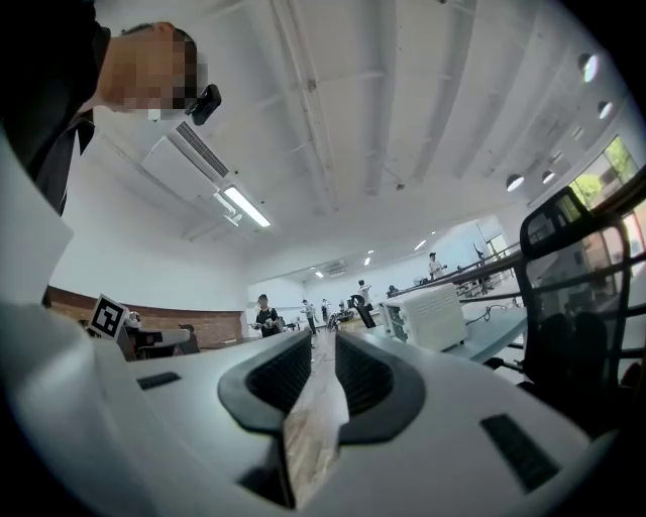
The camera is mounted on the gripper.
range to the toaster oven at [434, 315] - 0.50 m.
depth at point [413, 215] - 3.50 m.
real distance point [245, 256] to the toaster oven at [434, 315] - 4.44 m.
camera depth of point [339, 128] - 2.08 m.
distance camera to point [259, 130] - 1.72 m.
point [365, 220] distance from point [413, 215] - 1.26 m.
